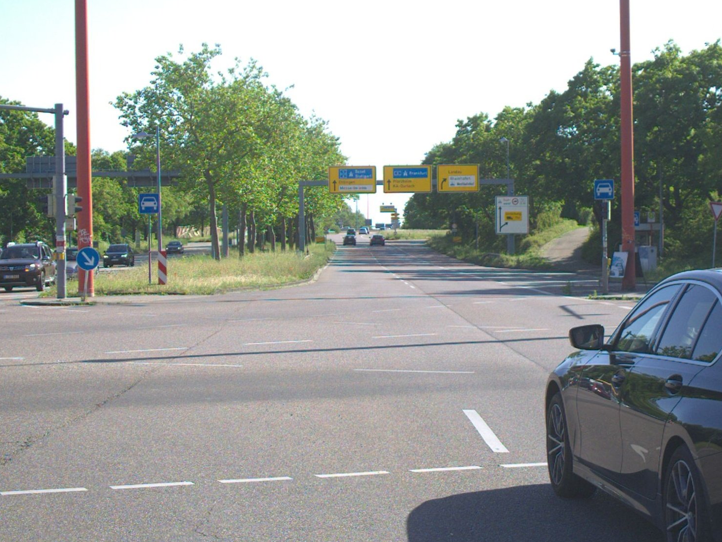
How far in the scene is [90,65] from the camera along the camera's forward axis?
157 feet

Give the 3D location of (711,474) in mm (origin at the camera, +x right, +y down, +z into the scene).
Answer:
(1515, 875, 7304)

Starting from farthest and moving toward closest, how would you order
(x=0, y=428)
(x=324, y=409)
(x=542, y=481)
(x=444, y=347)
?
(x=444, y=347) > (x=324, y=409) > (x=0, y=428) > (x=542, y=481)

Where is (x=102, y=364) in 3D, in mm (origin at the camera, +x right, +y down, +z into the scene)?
(-3256, 1167, 21164)

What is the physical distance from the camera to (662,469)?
8.17 metres

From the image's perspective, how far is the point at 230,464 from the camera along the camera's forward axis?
11964 mm

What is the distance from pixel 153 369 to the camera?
20.4 meters

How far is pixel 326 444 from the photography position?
42.9ft

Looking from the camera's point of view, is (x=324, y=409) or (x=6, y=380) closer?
(x=324, y=409)

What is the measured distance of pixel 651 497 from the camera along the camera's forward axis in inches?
362

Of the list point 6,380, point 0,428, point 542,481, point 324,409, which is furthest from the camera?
point 6,380

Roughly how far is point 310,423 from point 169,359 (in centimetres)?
776

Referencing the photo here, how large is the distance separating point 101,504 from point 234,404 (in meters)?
5.90

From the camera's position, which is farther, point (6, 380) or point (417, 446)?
point (6, 380)

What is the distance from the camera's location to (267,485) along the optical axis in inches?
431

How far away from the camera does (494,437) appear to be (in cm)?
1359

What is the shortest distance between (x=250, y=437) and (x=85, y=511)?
11.9 ft

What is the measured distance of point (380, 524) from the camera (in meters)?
9.52

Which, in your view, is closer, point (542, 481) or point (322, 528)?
point (322, 528)

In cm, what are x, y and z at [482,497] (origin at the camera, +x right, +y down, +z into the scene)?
(75, 140, 1045)

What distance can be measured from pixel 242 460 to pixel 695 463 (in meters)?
5.21

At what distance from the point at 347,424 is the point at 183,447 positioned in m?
2.02

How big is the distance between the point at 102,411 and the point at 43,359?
6718mm
